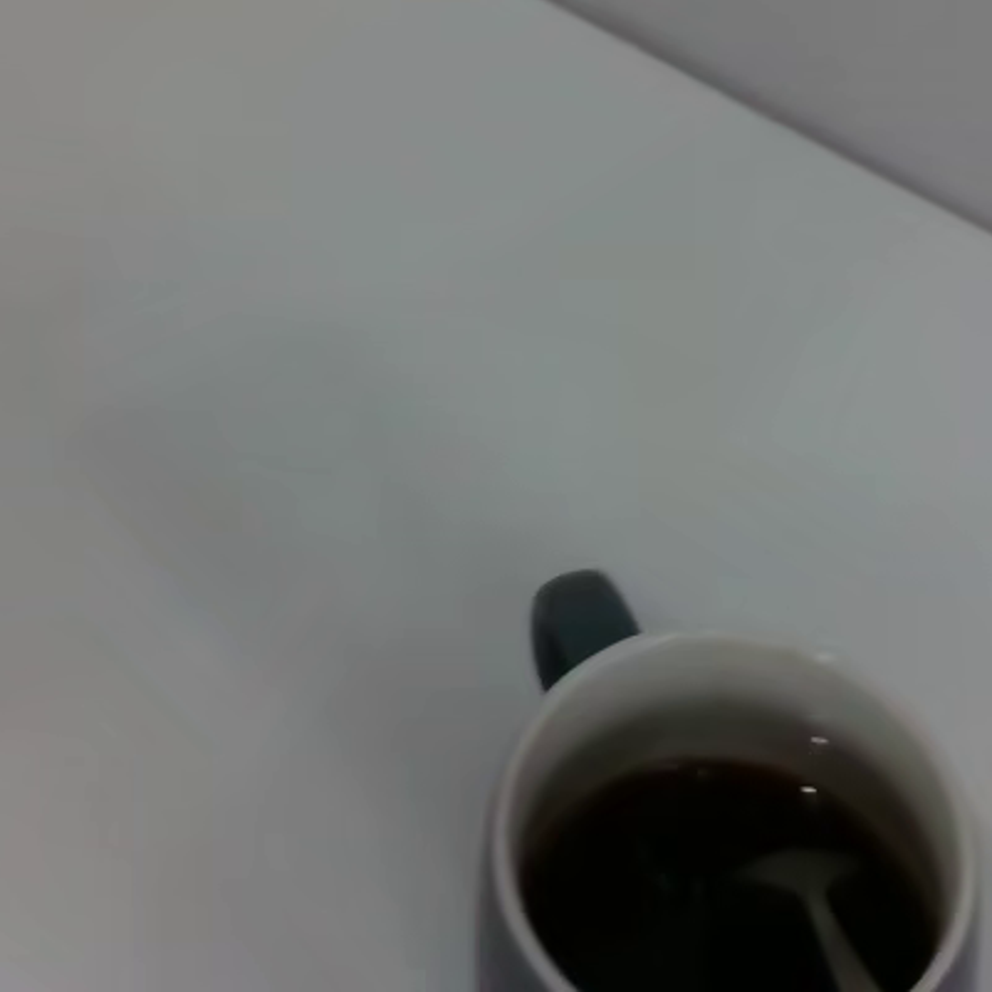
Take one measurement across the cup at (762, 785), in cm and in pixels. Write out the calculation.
True size ≈ 8.0 cm
Endpoints: (503, 785), (946, 785)
Size in the image = 946 - 503 = 443 px
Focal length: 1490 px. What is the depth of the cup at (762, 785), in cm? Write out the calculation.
Depth = focal length × true size / size in the image = 1490 × 8.0 / 443 = 26.9 cm
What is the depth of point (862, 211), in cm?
47.6
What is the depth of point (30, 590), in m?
0.386
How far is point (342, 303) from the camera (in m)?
0.454
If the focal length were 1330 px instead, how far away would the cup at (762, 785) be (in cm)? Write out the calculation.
Depth = focal length × true size / size in the image = 1330 × 8.0 / 443 = 24.0 cm
